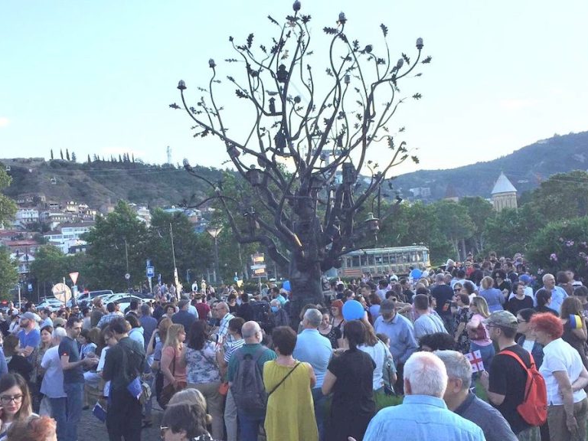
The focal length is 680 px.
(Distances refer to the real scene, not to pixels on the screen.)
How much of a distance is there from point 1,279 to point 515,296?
46.9m

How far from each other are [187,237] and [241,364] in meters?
59.1

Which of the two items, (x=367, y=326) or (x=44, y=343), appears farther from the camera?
(x=44, y=343)

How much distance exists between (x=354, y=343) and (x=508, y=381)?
4.69ft

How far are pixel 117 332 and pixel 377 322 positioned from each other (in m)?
3.22

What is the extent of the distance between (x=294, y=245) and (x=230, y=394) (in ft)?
16.2

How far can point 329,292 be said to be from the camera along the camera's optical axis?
16.6 metres

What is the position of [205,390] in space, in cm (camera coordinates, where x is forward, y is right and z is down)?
(752, -98, 189)

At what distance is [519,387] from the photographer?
480 centimetres

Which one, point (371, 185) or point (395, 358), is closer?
point (395, 358)

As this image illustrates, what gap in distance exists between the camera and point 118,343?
295 inches

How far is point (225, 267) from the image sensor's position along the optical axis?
6610 centimetres

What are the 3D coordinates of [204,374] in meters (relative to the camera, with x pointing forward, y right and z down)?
(7.53, -0.99, 1.71)

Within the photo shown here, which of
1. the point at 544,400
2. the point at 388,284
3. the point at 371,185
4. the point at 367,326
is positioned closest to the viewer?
the point at 544,400

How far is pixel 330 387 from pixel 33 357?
5.55 m

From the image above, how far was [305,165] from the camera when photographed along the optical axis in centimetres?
1281

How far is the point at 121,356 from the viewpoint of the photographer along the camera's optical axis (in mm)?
7343

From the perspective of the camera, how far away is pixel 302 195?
12265mm

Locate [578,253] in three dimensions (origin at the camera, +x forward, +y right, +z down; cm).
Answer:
(1476, 606, 69)

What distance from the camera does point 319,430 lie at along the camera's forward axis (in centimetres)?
696

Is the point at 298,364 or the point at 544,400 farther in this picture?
the point at 298,364

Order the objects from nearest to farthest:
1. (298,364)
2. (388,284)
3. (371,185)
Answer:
(298,364), (371,185), (388,284)

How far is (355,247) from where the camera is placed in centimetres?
1277
